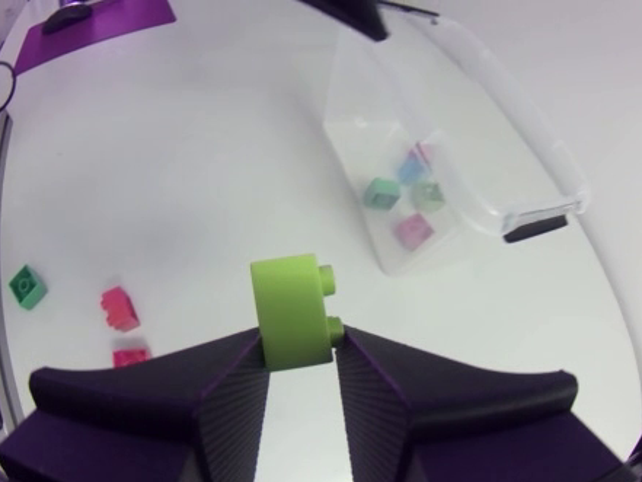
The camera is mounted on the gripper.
Depth reading at the dark green brick near [29, 286]?
(A) 34.7 centimeters (B) 16.5 centimeters (C) 23.9 centimeters (D) 50.2 centimeters
(C)
how long the lime-green brick near [291, 309] in real life
(A) 9.7 centimeters (B) 4.7 centimeters (C) 6.8 centimeters (D) 3.3 centimeters
(D)
Check whether the lime-green brick near [291, 309] measures more than 5 centimeters from side to side.
(A) No (B) Yes
(A)
